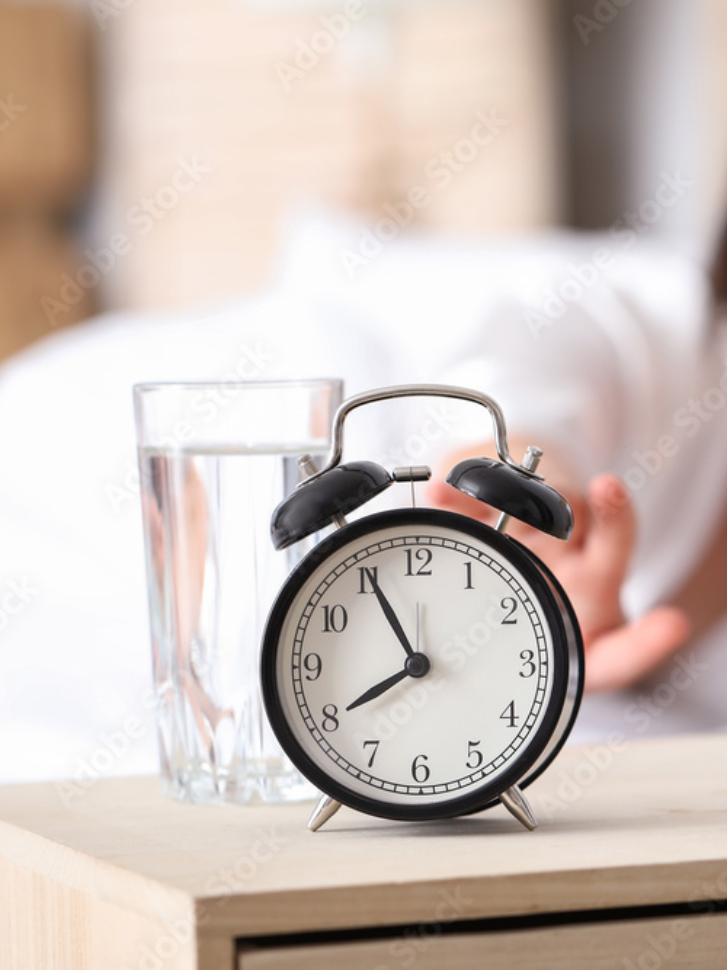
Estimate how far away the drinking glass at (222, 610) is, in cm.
146.3
